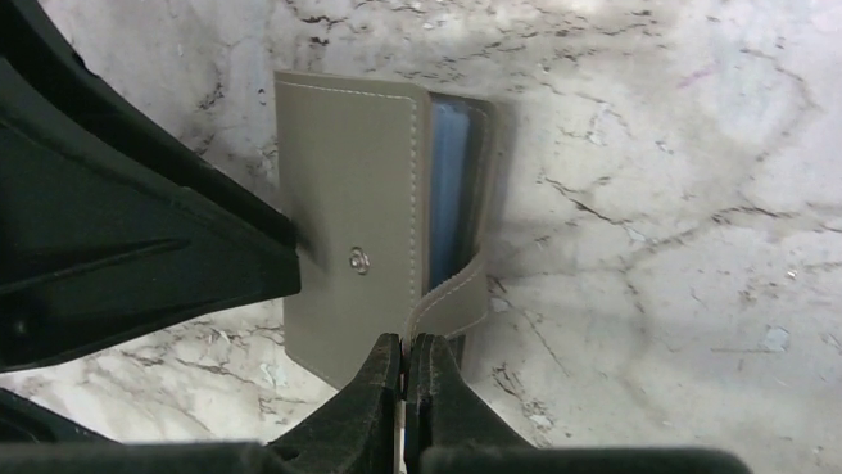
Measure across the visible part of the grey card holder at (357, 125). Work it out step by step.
True span ≈ 6.3 cm
Edges: (297, 229), (483, 229)
Apparent span = 483 - 297 = 186 px
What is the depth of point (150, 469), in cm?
3.3
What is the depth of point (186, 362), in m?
0.270
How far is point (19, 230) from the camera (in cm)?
13.5
